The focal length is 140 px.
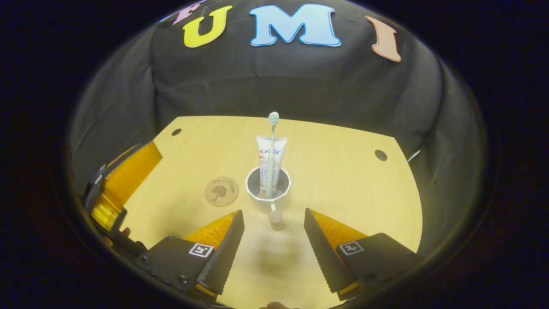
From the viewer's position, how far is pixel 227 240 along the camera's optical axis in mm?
86

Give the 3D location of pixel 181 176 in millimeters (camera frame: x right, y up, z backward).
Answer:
(-286, -63, -349)

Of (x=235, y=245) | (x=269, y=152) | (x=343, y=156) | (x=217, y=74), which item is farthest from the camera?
(x=217, y=74)

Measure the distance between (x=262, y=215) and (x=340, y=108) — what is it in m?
0.573

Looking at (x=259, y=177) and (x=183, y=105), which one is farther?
(x=183, y=105)

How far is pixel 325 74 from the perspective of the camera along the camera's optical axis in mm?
433

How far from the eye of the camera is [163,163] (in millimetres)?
386

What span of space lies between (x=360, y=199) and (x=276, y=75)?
596 mm

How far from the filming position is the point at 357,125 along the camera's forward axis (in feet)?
1.888

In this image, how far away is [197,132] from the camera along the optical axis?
1.687 ft

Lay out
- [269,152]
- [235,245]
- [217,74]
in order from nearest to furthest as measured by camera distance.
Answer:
[235,245]
[269,152]
[217,74]

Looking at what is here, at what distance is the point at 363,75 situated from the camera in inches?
14.98

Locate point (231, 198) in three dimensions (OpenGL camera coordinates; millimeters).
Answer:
(-104, -108, -307)

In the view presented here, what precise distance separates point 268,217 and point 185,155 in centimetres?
40.2

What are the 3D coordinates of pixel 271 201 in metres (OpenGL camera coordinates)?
(-0.006, -0.075, -0.201)

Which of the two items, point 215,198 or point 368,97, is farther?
point 368,97

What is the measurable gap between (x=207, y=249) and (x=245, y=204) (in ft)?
0.798

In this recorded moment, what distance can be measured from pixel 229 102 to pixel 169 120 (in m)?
0.468

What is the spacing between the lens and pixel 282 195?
0.660 ft

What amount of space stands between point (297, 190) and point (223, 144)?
29.9 centimetres

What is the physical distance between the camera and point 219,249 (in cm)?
6.9

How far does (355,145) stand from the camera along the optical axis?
1.424ft

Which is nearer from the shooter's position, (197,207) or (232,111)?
(197,207)
